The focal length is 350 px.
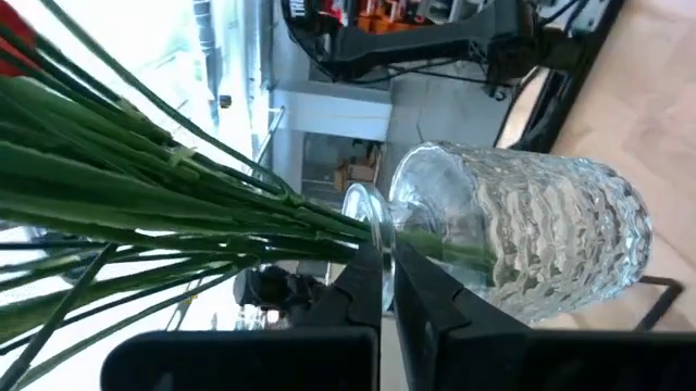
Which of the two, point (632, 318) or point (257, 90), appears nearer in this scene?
point (632, 318)

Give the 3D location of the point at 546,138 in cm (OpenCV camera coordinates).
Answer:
(32.9, -9.9, 58.1)

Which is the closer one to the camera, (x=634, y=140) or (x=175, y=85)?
(x=634, y=140)

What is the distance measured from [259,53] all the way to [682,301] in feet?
17.469

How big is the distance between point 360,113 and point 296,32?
5.313 m

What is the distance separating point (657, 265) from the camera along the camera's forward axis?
0.377 meters

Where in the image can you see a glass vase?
(533, 241)

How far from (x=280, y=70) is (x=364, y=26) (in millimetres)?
3566

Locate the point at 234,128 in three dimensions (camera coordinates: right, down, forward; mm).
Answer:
(-1599, -961, 4861)

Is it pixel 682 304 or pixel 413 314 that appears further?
pixel 682 304

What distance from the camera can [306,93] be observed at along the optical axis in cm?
556.7

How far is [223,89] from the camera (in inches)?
178.93

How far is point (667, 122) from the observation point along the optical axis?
384 mm

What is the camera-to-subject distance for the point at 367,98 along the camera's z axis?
18.629 ft

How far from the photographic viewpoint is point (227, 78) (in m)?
4.523

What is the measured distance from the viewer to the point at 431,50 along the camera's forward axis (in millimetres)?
542

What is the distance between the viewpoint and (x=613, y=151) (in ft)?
1.498

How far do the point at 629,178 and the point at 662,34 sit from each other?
169 millimetres
